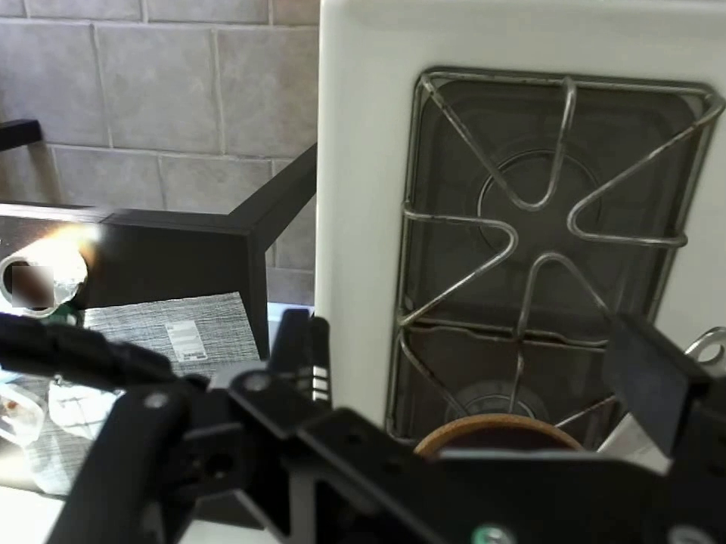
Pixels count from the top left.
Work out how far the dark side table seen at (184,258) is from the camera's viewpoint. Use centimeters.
70.5 cm

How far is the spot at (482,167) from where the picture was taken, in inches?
17.3 in

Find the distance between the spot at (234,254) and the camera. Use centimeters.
69.2 cm

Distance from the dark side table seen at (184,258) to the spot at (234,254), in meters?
0.069 m

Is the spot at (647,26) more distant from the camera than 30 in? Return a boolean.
false

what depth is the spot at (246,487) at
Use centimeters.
11.4 cm

